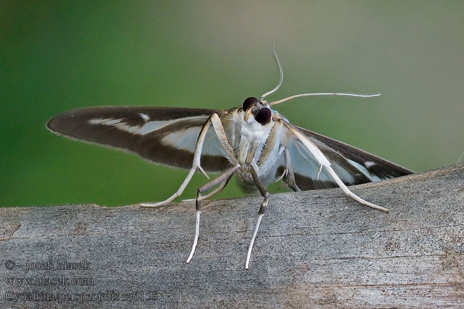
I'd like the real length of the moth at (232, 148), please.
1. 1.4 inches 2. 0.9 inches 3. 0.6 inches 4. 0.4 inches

1.

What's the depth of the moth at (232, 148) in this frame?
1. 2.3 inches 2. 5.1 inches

1.

